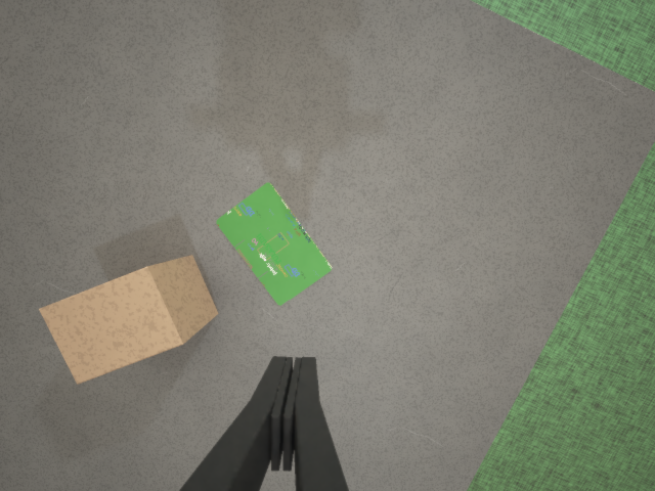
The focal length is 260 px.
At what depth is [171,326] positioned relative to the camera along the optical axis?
15.9cm

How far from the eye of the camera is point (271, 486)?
0.230 meters

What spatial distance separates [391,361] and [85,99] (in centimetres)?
31.6

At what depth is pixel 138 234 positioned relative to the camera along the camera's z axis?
0.208 metres

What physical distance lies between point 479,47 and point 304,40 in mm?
131

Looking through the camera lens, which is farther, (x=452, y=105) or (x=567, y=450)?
(x=567, y=450)

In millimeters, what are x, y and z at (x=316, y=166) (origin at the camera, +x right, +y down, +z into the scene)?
(-8, -62, 204)

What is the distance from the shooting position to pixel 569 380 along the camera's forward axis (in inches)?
43.57

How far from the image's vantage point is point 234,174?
0.668 ft

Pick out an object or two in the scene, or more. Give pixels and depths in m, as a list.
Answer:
- card [273,243]: 0.208 m
- box [130,317]: 0.158 m

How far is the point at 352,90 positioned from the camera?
198mm

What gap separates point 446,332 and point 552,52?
0.230 m

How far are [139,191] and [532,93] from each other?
0.313 meters

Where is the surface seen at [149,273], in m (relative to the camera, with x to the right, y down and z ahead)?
(-0.106, 0.017, 0.156)

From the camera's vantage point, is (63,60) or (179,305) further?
(63,60)

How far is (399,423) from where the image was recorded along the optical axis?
22.5cm

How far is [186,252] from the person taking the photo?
20.9 centimetres

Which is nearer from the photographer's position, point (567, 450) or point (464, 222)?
point (464, 222)
